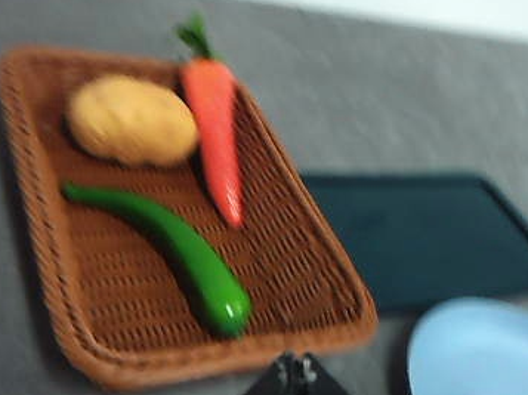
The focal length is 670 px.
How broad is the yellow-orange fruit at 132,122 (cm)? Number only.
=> 6.5
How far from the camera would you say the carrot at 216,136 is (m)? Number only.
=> 0.512
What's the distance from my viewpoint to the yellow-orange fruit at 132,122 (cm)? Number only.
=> 47.3
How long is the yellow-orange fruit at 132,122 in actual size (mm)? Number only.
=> 94
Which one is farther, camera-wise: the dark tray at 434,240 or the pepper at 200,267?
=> dark tray
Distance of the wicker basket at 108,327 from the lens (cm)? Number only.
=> 40.0
